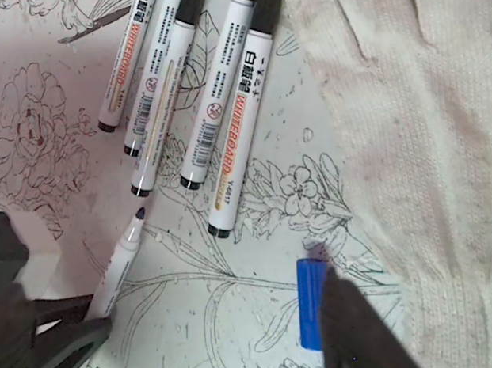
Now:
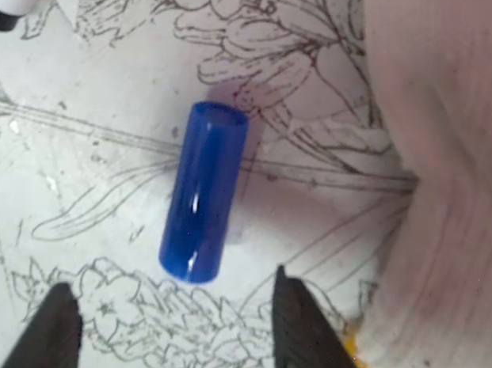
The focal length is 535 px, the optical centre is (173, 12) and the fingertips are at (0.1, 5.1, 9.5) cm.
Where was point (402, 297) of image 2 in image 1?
[411, 345]
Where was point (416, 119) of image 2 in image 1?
[385, 246]
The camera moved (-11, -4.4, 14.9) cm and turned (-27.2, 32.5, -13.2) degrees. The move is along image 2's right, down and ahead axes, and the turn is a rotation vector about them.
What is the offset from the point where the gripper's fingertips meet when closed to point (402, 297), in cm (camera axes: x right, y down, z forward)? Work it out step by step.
Match in image 1: (411, 345)
Lens distortion: small
Without the rotation = (411, 345) rotated by (27.2, -32.5, 13.2) degrees = (40, 49)
Disparity in x = 40 - 402 = -362 px
Pixels from centre = 40 - 173 = -133 px
Depth = (focal length * move right - pixels from centre * move ahead) / disparity = (535 * (-11) - (-133) * 14.9) / (-362) = (-5885 - (-1981.7)) / (-362) = -3903.3 / (-362) = 10.8 cm
Right of the camera: about 4.6 cm
Down from the camera: about 5.4 cm
From the fingertips = (right, down, depth) - fingertips = (4.6, 5.4, 10.8) - (0.1, 5.1, 9.5) = (4.5, 0.3, 1.3) cm
Would the fingertips close on that exact spot? maybe
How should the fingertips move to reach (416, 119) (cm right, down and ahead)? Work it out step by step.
Match in image 1: (385, 246)
Lens distortion: small
Without the rotation = (385, 246) rotated by (27.2, -32.5, 13.2) degrees = (39, -26)
Disparity in x = 39 - 416 = -377 px
Pixels from centre = 39 - 173 = -134 px
Depth = (focal length * move right - pixels from centre * move ahead) / disparity = (535 * (-11) - (-134) * 14.9) / (-377) = (-5885 - (-1996.6)) / (-377) = -3888.4 / (-377) = 10.3 cm
Right of the camera: about 4.7 cm
Down from the camera: about 1.9 cm
From the fingertips = (right, down, depth) - fingertips = (4.7, 1.9, 10.3) - (0.1, 5.1, 9.5) = (4.6, -3.2, 0.8) cm
Would the fingertips close on that exact spot? no
